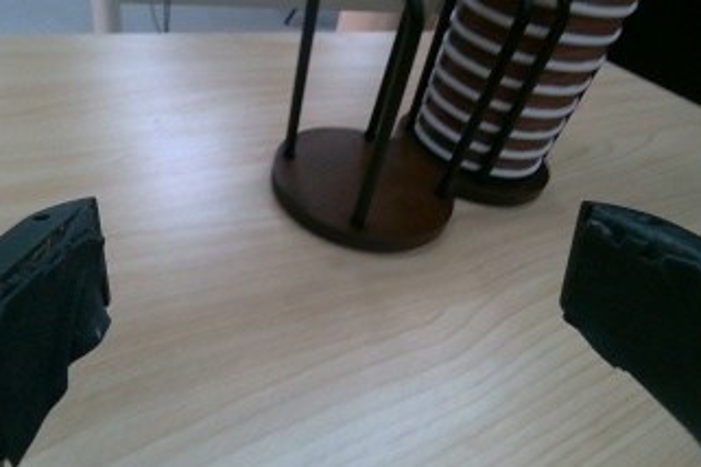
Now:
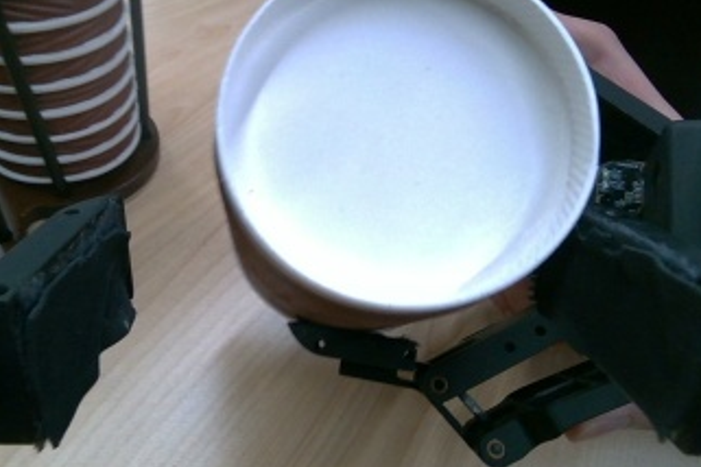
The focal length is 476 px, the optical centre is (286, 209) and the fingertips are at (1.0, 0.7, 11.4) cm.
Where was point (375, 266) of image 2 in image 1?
out of view
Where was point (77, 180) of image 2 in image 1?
[471, 168]
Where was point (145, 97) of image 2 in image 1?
[560, 132]
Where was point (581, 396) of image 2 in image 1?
out of view
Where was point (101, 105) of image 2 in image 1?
[536, 119]
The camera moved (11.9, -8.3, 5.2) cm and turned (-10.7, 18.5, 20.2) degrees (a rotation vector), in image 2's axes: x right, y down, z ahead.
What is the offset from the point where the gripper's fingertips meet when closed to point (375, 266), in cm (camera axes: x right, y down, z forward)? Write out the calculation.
Same point in image 1: out of view, so can't triangulate
Estimated depth ≈ 10.2 cm
Right of the camera = (x - centre x) × depth / focal length = (375 - 286) × 10.2 / 476 = 1.9 cm
Down from the camera = (y - centre y) × depth / focal length = (266 - 209) × 10.2 / 476 = 1.2 cm
From the fingertips = (right, down, depth) - fingertips = (1.9, 1.2, 10.2) - (1.0, 0.7, 11.4) = (0.9, 0.5, -1.2) cm
Would the fingertips close on that exact spot? yes
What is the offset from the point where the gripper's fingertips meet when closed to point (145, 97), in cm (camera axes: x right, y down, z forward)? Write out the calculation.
Same point in image 1: (560, 132)
Lens distortion: small
With the camera's turn undone = (560, 132) rotated by (10.7, -18.5, -20.2) degrees = (340, -9)
Disparity in x = 340 - 145 = 195 px
Pixels from centre = 340 - 286 = 54 px
Depth = (focal length × move right - pixels from centre × move ahead) / disparity = (476 × 11.9 - 54 × 5.2) / 195 = (5664.4 - 280.8) / 195 = 5383.6 / 195 = 27.6 cm
Right of the camera = (x - centre x) × depth / focal length = (145 - 286) × 27.6 / 476 = -8.2 cm
Down from the camera = (y - centre y) × depth / focal length = (97 - 209) × 27.6 / 476 = -6.5 cm
From the fingertips = (right, down, depth) - fingertips = (-8.2, -6.5, 27.6) - (1.0, 0.7, 11.4) = (-9.2, -7.2, 16.2) cm
Would the fingertips close on that exact spot? no
